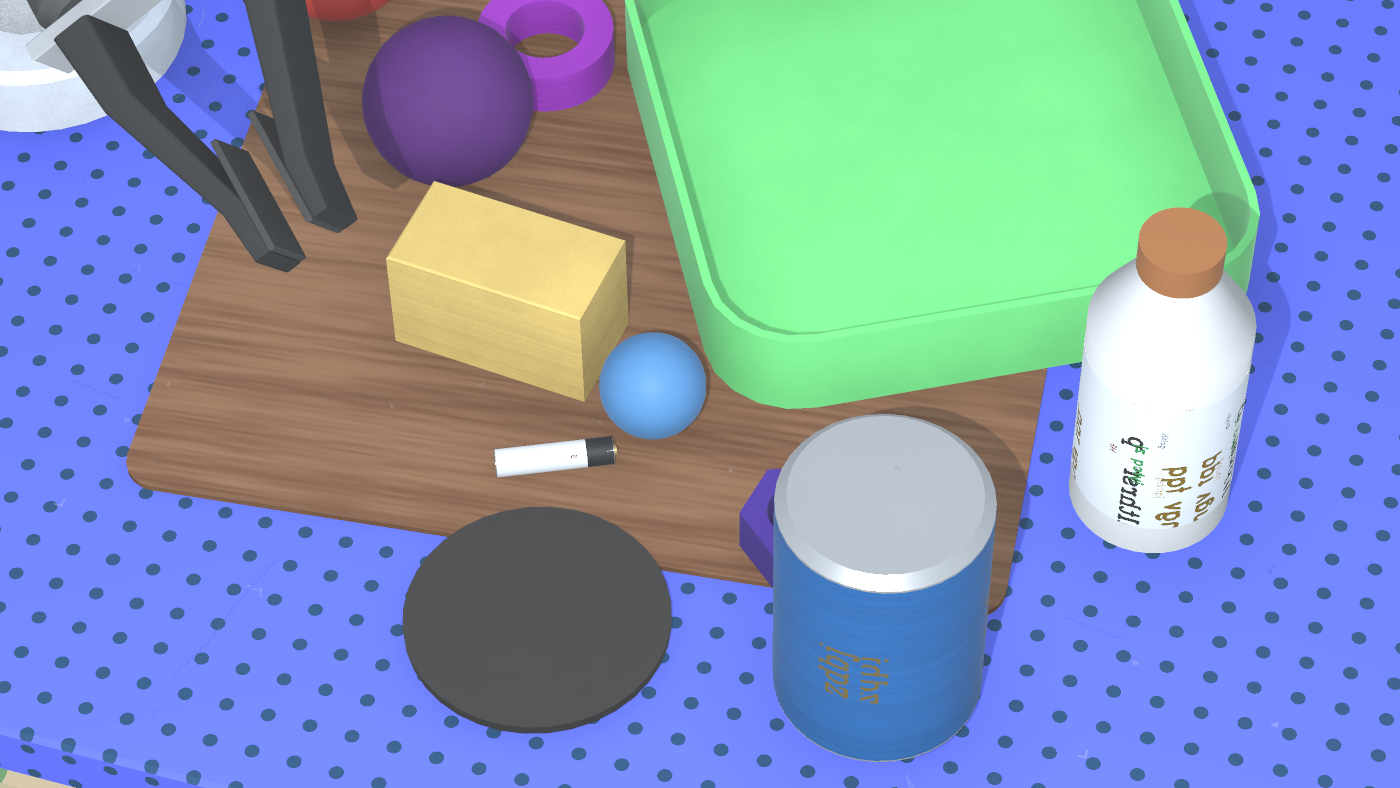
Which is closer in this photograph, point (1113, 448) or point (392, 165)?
point (1113, 448)

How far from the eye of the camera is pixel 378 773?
4.260 ft

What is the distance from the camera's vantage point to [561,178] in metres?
1.468

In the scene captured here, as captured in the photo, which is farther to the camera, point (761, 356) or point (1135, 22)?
point (1135, 22)

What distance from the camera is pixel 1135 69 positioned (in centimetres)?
149.7

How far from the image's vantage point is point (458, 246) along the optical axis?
1380mm

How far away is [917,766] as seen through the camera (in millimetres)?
1298

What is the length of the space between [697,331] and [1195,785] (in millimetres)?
268

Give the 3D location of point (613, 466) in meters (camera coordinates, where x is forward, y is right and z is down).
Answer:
(1.378, -0.032, 0.027)

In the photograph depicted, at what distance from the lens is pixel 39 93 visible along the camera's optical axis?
146.7 centimetres

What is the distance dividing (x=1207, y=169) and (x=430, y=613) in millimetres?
361

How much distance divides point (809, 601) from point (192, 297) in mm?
323

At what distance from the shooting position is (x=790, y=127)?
1479mm

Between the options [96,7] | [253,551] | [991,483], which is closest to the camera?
[96,7]

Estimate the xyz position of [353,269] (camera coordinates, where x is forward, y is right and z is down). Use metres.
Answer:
(1.439, -0.134, -0.048)

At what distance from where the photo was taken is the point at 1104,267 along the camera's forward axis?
143.2 cm

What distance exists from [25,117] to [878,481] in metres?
0.431
